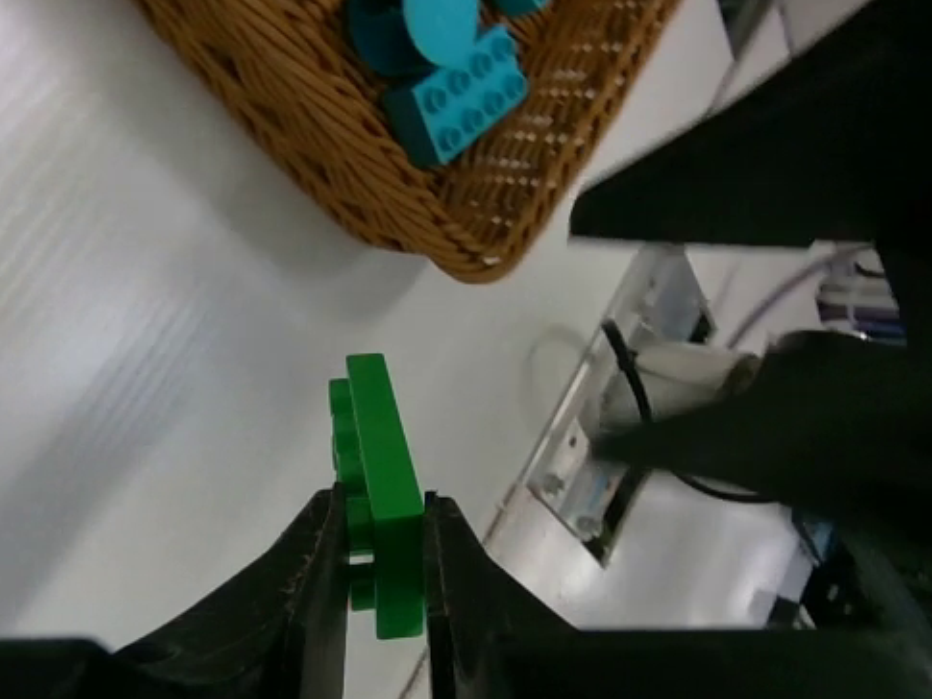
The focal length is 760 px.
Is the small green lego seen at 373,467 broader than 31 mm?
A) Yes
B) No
B
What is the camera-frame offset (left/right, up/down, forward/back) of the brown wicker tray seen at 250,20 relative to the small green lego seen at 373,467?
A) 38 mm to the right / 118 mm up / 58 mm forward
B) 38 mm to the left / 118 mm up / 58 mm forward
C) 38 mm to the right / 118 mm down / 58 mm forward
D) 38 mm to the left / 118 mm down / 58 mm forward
B
